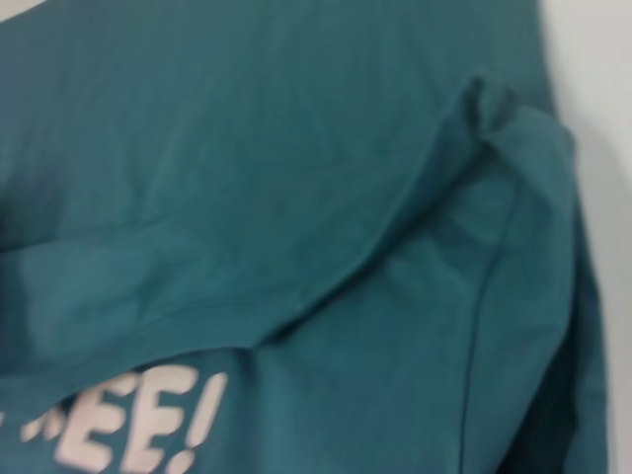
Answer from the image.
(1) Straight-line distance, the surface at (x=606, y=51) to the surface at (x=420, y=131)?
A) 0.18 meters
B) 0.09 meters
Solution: B) 0.09 meters
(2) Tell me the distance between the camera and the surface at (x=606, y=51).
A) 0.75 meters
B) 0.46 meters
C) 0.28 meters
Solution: C) 0.28 meters
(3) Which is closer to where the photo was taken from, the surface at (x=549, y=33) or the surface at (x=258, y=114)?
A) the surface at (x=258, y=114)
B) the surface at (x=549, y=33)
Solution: B) the surface at (x=549, y=33)
